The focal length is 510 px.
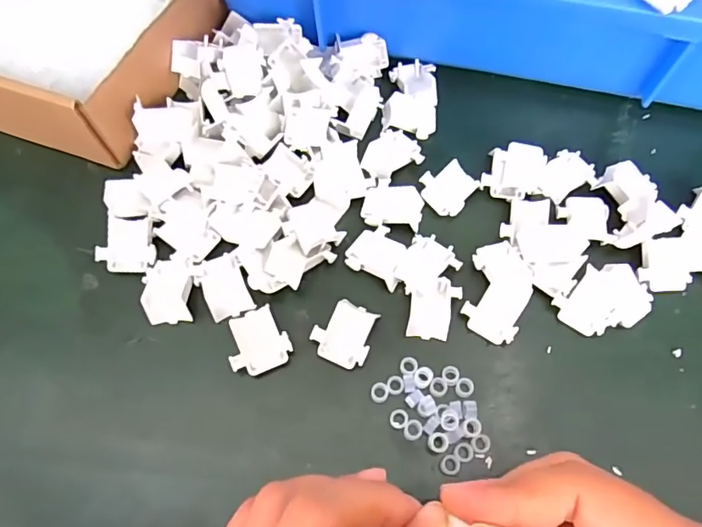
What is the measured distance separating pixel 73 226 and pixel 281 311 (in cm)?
13.0

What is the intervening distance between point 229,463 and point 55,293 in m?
0.130

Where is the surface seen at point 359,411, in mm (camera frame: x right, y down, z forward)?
(4, 72, 248)

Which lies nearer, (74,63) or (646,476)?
(646,476)

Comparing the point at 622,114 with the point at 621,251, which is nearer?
the point at 621,251

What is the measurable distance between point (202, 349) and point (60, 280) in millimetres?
86

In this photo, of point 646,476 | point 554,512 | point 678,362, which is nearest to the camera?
point 554,512

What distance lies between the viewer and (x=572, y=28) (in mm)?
297

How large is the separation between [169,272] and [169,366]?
0.048m

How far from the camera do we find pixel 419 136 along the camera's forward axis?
310 mm

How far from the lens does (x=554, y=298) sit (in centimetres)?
26.4

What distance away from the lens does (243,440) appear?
24.7cm

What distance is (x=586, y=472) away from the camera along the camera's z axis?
0.166 m

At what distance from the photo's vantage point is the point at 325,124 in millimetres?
303

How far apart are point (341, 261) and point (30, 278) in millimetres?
164

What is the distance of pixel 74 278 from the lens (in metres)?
0.283

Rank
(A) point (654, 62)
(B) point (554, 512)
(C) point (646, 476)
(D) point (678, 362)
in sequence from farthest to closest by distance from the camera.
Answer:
(A) point (654, 62) → (D) point (678, 362) → (C) point (646, 476) → (B) point (554, 512)

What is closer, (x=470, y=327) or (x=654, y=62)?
(x=470, y=327)

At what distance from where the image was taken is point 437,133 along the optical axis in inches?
12.32

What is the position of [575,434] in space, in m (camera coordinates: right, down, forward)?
(0.110, 0.084, 0.242)

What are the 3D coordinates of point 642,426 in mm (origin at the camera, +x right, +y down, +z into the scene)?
(145, 81, 243)

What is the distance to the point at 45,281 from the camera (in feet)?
0.925

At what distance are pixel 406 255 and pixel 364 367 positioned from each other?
0.211 ft
